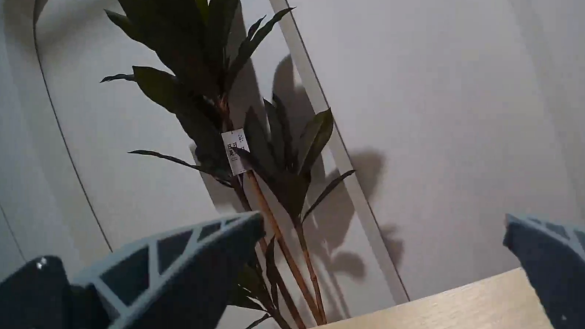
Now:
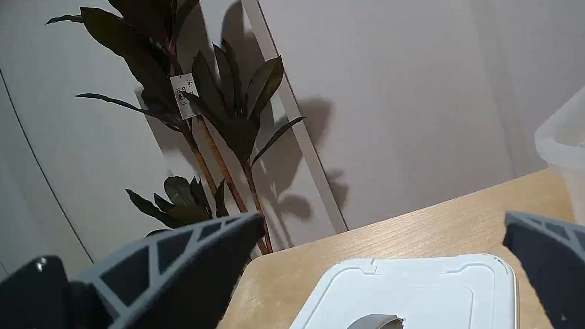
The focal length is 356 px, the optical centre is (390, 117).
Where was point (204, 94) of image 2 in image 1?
[255, 149]
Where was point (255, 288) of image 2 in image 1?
out of view
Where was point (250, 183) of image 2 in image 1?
[301, 240]
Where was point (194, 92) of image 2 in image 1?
[245, 147]
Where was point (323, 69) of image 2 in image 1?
[373, 119]
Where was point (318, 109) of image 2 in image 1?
[370, 161]
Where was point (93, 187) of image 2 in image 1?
hidden
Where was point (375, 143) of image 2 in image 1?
[430, 194]
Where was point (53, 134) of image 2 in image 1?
[111, 188]
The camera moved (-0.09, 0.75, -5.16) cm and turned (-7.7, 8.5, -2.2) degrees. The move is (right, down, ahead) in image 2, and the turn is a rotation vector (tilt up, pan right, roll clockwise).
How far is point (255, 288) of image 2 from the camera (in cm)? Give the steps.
Match in image 1: out of view, so can't triangulate
Depth by eye ~ 42.7 cm
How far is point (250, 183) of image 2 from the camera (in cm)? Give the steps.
Match in image 1: (301, 240)
Lens distortion: small
Without the rotation = (301, 240) rotated by (7.7, -8.5, 2.2) degrees = (243, 189)
Shift in x = 243 - 250 = -7 px, too small to triangulate
Depth by eye ~ 117.3 cm
